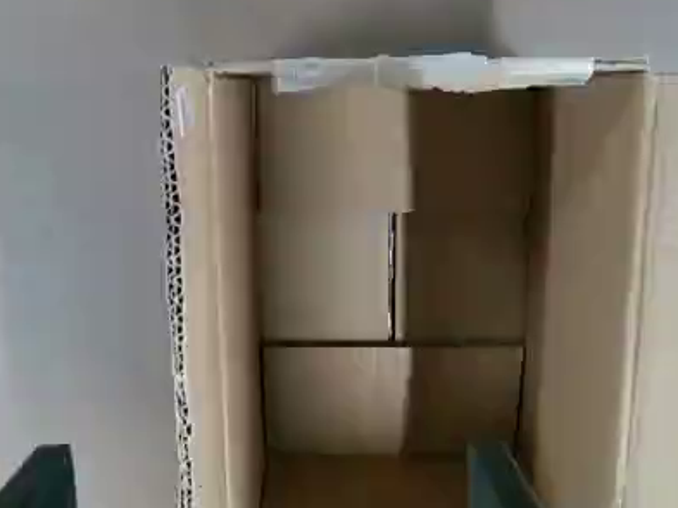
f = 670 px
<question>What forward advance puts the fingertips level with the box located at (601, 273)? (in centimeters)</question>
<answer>22.5 cm</answer>
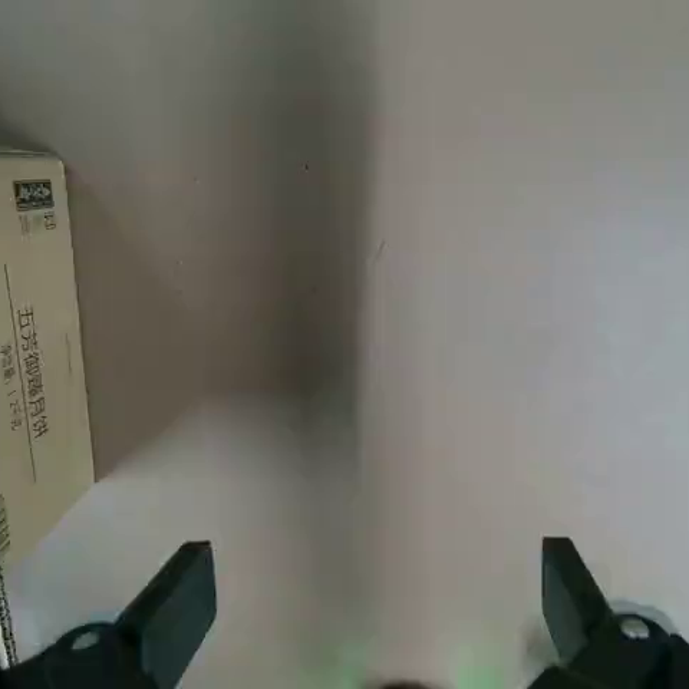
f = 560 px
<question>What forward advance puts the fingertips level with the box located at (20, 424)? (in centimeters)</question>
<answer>30.1 cm</answer>
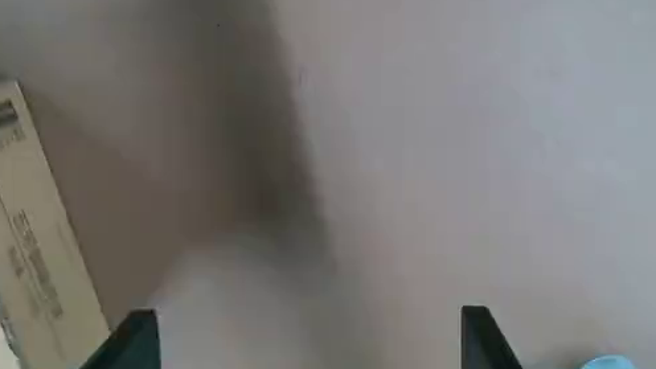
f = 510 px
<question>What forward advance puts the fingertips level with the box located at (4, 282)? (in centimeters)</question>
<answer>28.1 cm</answer>
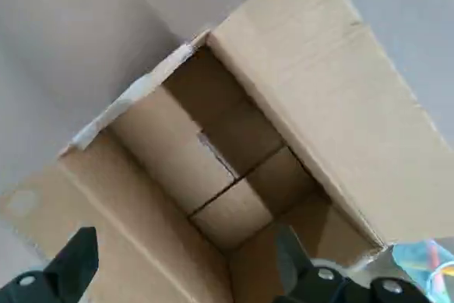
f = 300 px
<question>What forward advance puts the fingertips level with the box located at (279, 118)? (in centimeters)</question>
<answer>20.1 cm</answer>
